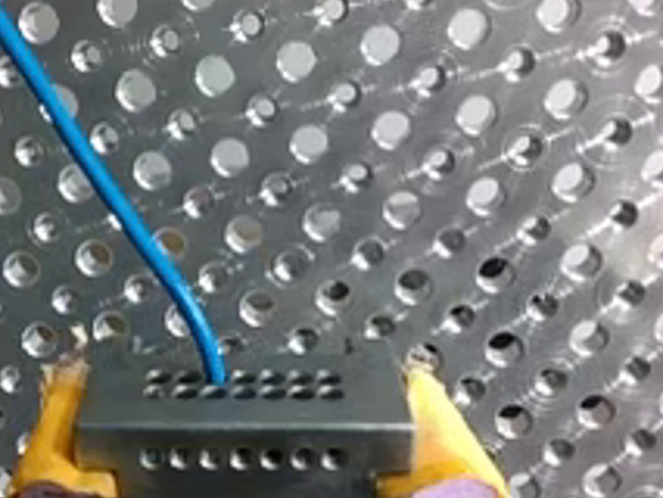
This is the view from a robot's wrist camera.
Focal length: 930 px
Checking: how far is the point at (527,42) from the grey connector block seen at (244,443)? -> 146 millimetres
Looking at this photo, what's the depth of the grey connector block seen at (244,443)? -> 111 millimetres
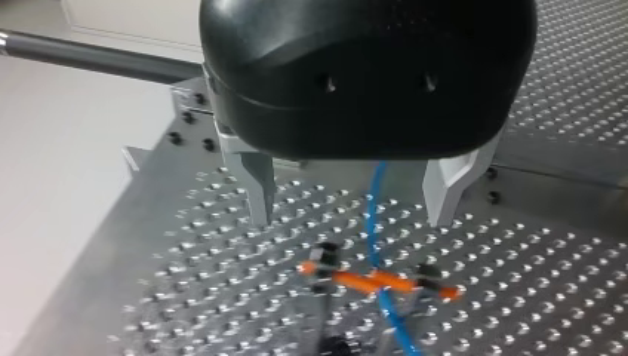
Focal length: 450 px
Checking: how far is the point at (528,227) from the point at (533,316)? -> 81 millimetres
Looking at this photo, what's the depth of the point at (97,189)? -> 1280 millimetres
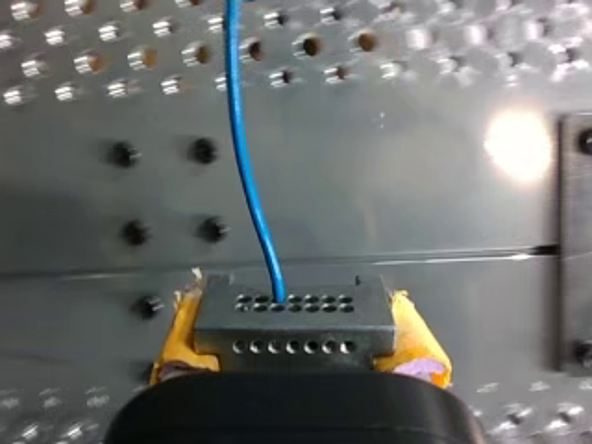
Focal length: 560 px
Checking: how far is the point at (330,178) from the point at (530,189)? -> 73 millimetres
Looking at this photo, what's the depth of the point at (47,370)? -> 229 millimetres
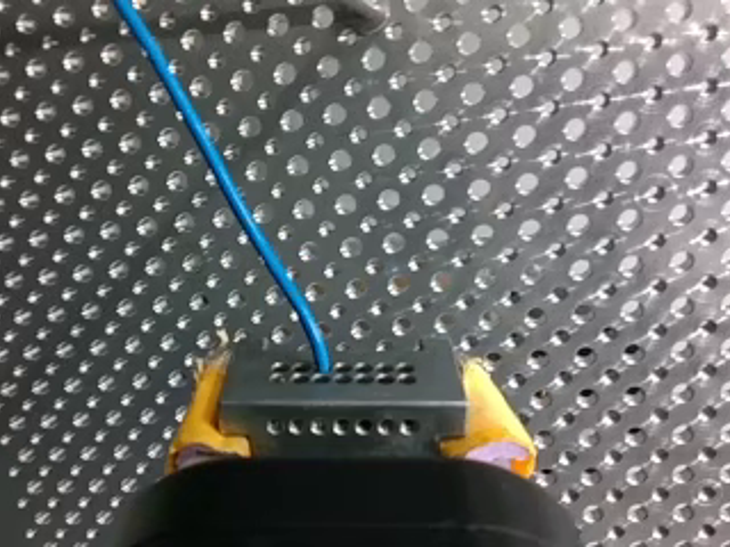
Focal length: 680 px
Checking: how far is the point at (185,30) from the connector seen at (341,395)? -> 246 millimetres
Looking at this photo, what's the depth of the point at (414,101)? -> 300 millimetres
